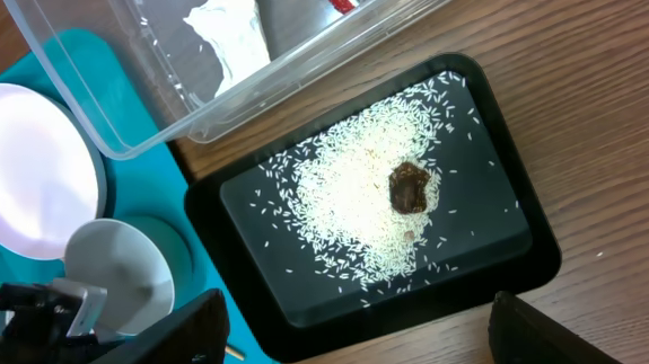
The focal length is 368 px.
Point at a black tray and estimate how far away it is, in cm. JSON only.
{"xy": [508, 256], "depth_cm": 31.4}
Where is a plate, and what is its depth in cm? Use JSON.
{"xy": [33, 177], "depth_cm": 40.0}
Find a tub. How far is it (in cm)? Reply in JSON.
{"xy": [167, 111], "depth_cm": 34.3}
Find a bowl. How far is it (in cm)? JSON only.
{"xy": [117, 274], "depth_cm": 38.3}
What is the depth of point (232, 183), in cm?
35.3
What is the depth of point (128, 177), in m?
0.377
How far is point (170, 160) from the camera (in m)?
0.355
